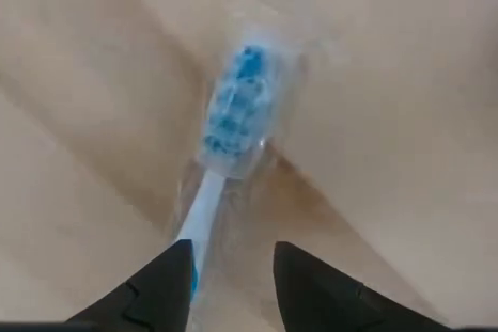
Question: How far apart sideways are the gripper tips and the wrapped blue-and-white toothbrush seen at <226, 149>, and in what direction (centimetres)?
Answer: About 0.5 centimeters to the left, I think.

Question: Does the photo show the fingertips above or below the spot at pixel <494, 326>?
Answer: In the photo, the fingertips are above the spot at pixel <494, 326>.

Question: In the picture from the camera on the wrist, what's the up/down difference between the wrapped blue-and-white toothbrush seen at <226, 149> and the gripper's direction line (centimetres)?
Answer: 3.1 centimeters up in the wrist view.

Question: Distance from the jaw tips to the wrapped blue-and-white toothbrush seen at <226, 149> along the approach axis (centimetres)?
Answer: About 0.7 centimeters.

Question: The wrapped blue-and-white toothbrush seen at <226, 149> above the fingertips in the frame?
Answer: Yes.

